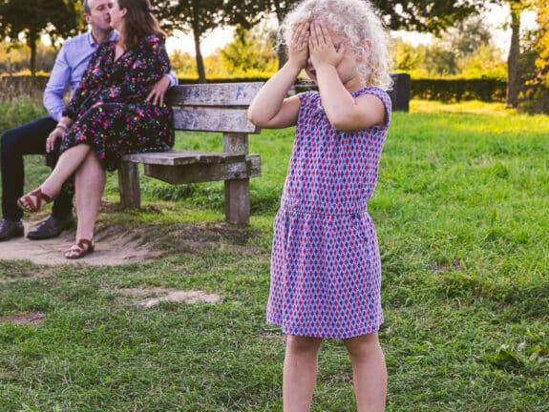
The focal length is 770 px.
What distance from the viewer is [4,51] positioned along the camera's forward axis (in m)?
58.1

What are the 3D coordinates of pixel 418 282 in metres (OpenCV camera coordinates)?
(0.76, 0.41, 4.21)

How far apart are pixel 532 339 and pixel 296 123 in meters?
1.57

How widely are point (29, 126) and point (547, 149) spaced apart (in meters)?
5.49

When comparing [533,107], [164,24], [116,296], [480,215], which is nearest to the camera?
[116,296]

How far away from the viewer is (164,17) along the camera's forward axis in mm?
40449

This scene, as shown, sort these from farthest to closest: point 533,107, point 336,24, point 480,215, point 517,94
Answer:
point 517,94
point 533,107
point 480,215
point 336,24

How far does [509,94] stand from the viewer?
93.6 ft

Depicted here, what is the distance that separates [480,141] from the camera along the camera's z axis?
9.59 m

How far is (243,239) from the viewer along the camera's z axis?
5.40 metres

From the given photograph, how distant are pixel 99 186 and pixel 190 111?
970 mm

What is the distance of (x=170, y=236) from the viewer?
5456 mm

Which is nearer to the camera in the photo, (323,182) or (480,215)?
(323,182)

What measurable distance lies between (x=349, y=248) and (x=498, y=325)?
1.52m

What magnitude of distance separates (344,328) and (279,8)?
38.0 metres

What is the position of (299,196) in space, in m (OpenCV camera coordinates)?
(0.08, -0.03, 2.46)

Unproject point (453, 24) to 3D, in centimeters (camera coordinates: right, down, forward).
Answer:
(767, -781, 3348)

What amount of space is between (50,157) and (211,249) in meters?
1.72

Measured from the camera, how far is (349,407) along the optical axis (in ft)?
9.39

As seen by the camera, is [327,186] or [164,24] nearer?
[327,186]

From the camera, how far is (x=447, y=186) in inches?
259

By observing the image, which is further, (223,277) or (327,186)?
(223,277)

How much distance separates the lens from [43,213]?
7.00m
